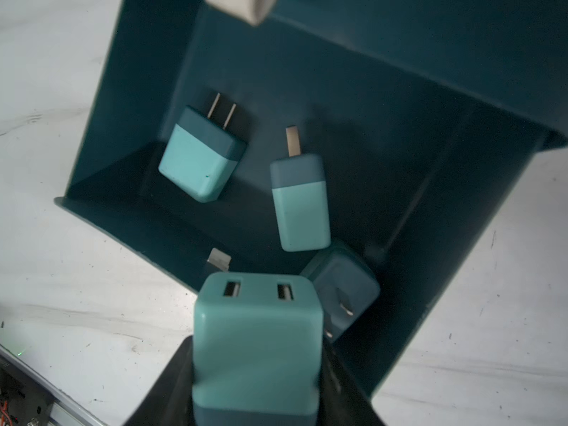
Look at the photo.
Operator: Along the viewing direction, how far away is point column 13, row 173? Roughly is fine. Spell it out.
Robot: two hundred seventy-three millimetres
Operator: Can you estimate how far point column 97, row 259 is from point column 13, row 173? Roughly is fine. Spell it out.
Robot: one hundred sixty-six millimetres
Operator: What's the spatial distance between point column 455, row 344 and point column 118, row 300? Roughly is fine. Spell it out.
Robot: three hundred fifty millimetres
